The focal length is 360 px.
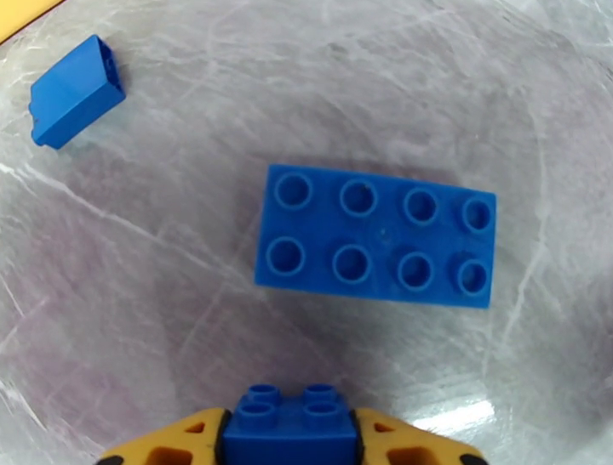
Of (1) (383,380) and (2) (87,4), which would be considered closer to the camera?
(1) (383,380)

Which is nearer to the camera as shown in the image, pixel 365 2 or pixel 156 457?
pixel 156 457

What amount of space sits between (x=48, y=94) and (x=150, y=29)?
0.051 meters

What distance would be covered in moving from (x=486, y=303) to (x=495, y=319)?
2.5 centimetres

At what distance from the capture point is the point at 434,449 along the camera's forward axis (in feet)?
0.209

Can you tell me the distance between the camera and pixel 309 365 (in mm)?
104

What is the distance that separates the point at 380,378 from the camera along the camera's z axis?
10.3 centimetres

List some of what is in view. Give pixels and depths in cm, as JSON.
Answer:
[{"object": "small blue lego", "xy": [291, 436], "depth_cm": 6.9}, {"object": "large blue eight-stud lego", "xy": [377, 236], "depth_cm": 8.7}]

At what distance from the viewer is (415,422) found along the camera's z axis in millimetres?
101

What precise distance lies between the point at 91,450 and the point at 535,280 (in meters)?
0.182

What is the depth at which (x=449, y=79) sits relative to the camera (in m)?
0.112

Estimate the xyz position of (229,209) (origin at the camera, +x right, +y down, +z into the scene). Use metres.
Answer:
(-0.024, -0.007, 0.110)

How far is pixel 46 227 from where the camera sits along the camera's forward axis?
0.114m

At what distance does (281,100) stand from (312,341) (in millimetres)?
78

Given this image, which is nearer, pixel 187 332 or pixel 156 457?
pixel 156 457

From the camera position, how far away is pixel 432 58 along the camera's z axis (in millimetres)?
113

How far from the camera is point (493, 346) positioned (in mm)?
102

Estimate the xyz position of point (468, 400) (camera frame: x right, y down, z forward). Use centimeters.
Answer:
(5.5, 5.6, 10.0)
